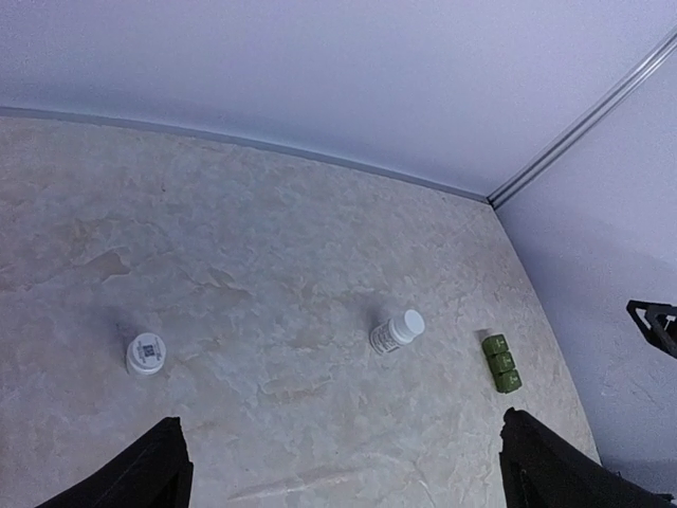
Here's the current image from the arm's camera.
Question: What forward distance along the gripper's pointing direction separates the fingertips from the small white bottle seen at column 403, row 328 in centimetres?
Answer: About 24.6 cm.

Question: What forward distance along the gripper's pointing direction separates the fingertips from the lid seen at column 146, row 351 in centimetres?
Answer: About 11.8 cm.

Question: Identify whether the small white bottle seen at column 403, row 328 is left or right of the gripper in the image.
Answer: Right.

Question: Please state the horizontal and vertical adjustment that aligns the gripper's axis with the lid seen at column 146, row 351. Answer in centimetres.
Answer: Left 13.7 cm / down 7.7 cm.

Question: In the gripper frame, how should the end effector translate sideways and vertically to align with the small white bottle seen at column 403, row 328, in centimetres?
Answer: Right 6.6 cm / down 14.9 cm.

